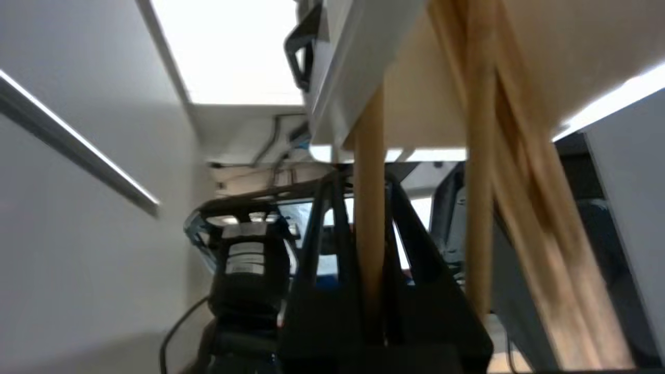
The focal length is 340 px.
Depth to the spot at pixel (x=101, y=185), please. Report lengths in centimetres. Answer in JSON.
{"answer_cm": 44.5}
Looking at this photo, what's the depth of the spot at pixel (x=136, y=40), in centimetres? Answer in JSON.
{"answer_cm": 60.7}
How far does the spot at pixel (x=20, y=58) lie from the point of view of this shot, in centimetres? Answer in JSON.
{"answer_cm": 30.7}
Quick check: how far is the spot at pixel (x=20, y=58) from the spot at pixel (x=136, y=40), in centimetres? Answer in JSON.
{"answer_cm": 34.2}
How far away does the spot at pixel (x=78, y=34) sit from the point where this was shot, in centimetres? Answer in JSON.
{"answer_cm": 41.0}
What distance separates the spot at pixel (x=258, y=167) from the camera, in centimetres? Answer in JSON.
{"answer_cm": 152.8}
